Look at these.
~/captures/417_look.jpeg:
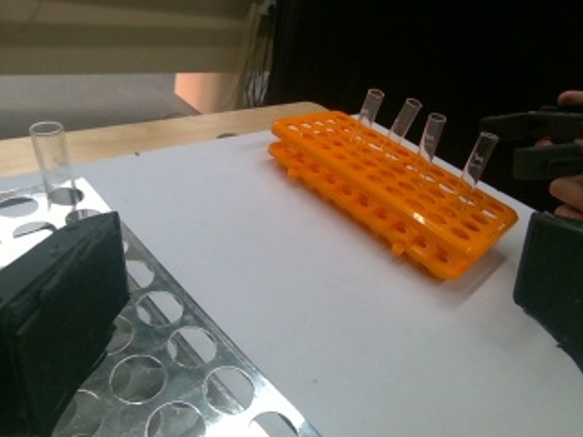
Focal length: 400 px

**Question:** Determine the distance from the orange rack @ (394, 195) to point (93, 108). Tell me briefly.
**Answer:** Close to 1954 mm.

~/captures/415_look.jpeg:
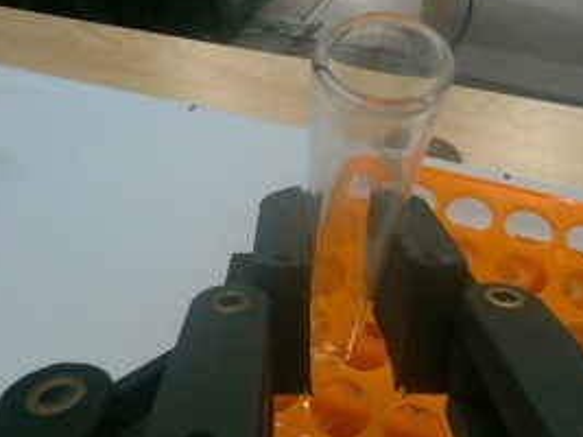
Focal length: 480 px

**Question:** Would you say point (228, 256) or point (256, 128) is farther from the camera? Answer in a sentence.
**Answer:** Point (256, 128) is the farther one.

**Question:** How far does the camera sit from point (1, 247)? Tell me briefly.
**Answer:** 257 mm or so.

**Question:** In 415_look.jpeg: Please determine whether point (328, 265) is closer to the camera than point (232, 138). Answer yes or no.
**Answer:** Yes.

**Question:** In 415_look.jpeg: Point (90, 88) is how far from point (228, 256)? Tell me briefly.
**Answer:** Roughly 189 mm in a straight line.

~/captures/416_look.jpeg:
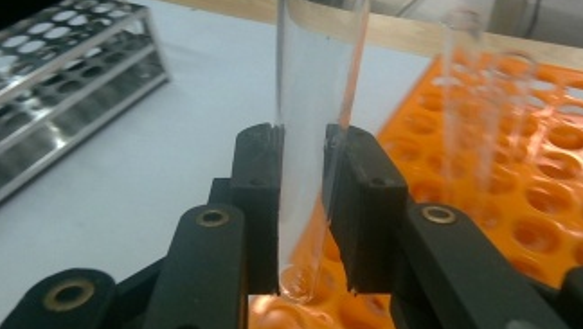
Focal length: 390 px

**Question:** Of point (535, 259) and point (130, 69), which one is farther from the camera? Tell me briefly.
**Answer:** Probably point (130, 69).

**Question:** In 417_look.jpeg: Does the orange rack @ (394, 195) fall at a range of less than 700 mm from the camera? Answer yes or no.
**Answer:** Yes.

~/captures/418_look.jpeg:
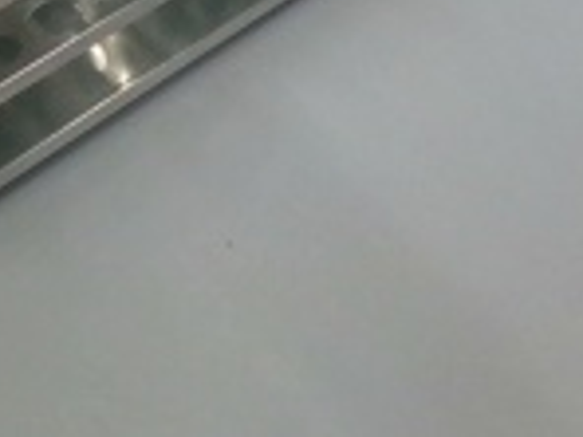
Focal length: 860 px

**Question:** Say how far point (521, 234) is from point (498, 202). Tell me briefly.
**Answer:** Best guess: 13 mm.

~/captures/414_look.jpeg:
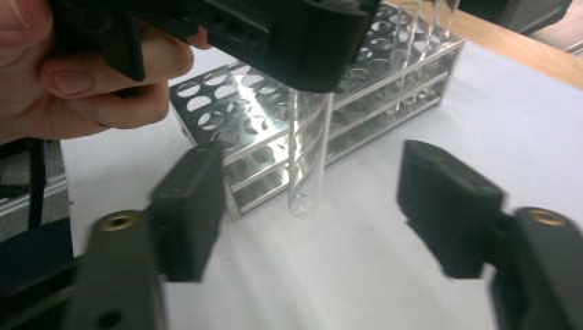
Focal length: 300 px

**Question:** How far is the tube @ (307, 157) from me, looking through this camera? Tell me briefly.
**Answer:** 116 mm, roughly.

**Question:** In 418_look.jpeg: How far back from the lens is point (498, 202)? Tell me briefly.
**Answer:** About 259 mm.

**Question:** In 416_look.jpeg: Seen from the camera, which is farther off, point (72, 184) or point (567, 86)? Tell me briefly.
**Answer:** Point (72, 184).

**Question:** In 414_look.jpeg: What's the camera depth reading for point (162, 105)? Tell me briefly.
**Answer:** About 159 mm from the camera.

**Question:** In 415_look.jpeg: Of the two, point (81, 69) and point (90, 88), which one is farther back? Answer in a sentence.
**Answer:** Point (81, 69) is further away.

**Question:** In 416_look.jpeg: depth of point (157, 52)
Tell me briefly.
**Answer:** About 346 mm from the camera.

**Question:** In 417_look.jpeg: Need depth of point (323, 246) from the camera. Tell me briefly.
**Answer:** Looks like 353 mm.

